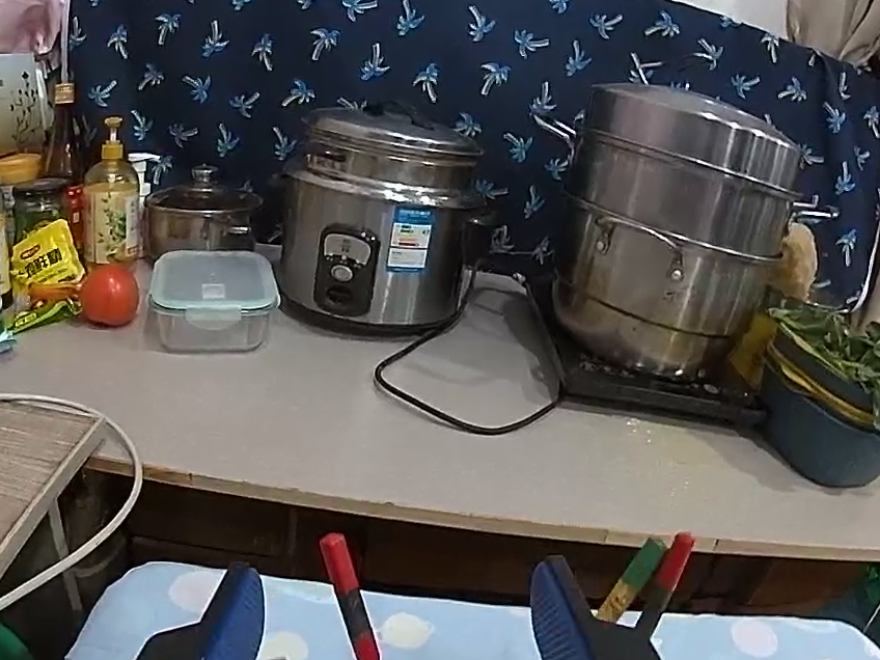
If someone assumed the plastic bin at (211, 300) was exactly as large as the steel steamer pot at (683, 188), would they overestimate or underestimate the size of the plastic bin at (211, 300)?

Overestimate

Going by the picture, should the steel steamer pot at (683, 188) be shifted left or right to make it less off-centre?

Left

If both sat the same distance from one lamp, which of the plastic bin at (211, 300) or the steel steamer pot at (683, 188) would cast the larger shadow?

The steel steamer pot

If this photo were flipped top-to-bottom, on which side of centre would the steel steamer pot at (683, 188) be: right or left?

Right

